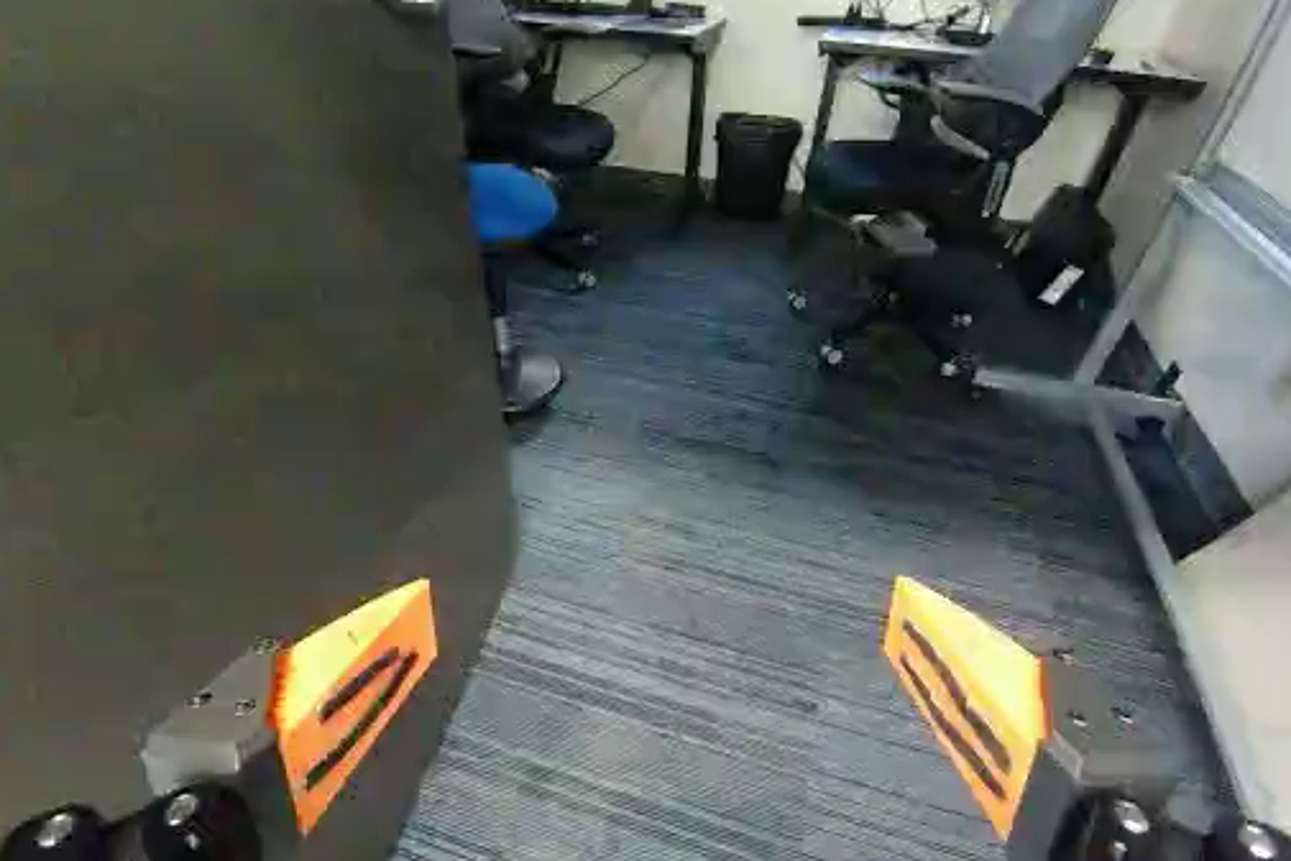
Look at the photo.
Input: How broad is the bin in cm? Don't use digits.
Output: thirty-two centimetres
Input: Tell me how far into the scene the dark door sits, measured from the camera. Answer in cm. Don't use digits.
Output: thirty-seven centimetres
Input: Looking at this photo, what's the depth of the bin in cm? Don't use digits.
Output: two hundred sixty-seven centimetres
